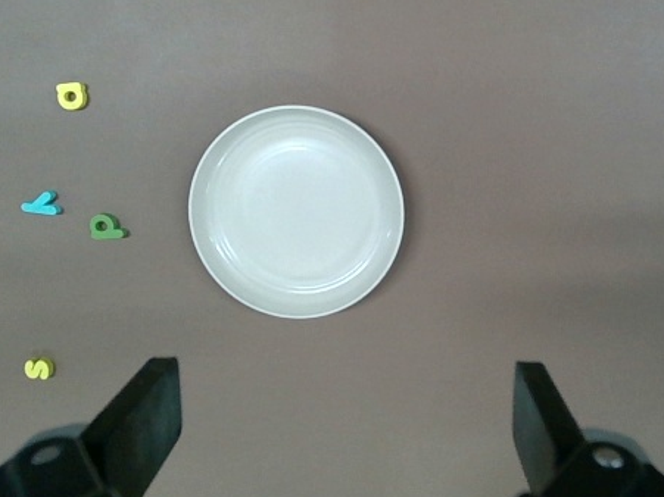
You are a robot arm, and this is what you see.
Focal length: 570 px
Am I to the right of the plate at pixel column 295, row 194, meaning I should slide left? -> yes
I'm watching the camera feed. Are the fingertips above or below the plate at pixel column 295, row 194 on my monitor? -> below
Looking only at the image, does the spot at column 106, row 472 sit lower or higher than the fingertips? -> lower
